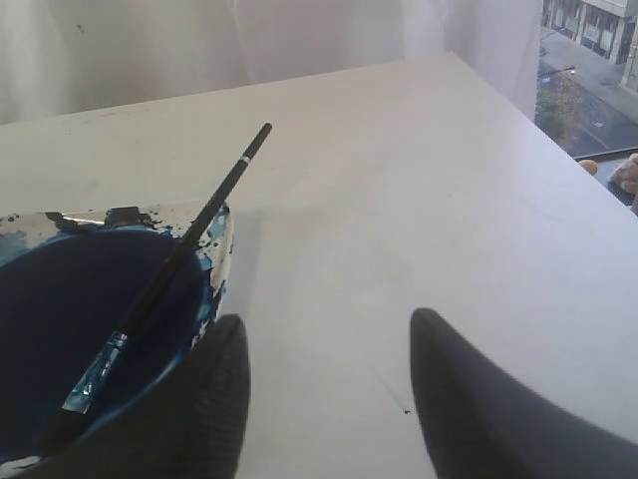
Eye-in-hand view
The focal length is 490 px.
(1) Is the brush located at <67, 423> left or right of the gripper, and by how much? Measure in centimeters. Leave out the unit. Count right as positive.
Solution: -14.3
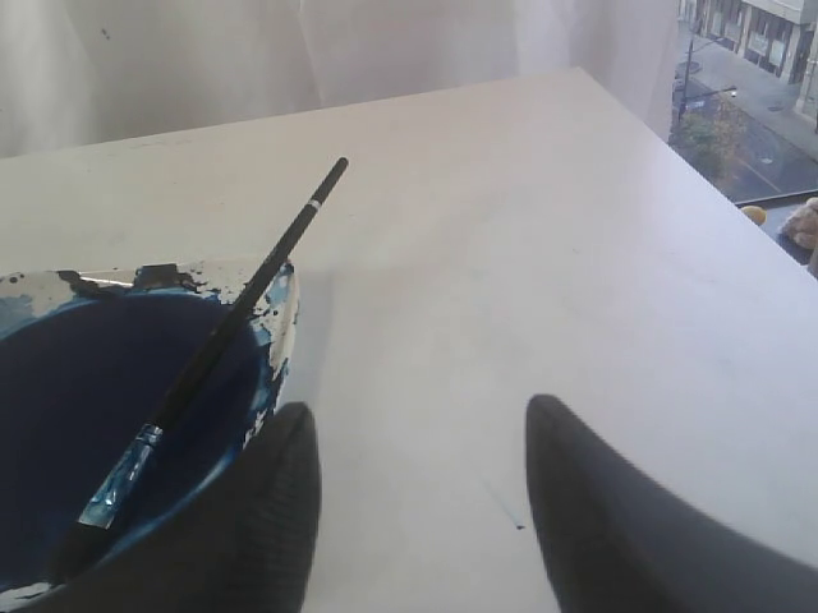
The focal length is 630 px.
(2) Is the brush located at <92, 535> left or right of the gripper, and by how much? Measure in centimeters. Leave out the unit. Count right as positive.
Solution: -14.1
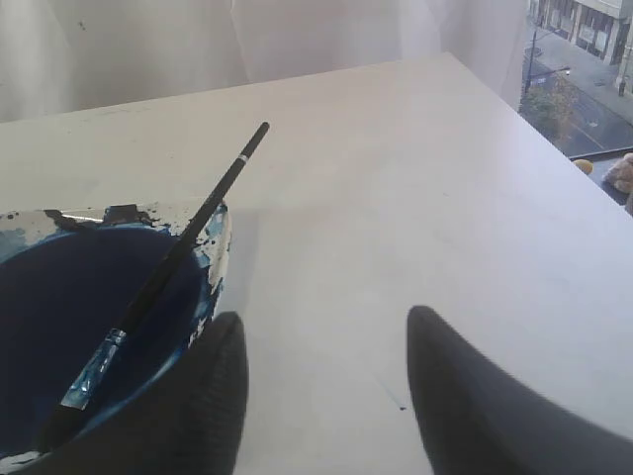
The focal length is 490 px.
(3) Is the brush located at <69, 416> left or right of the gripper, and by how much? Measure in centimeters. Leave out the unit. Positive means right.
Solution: -14.2
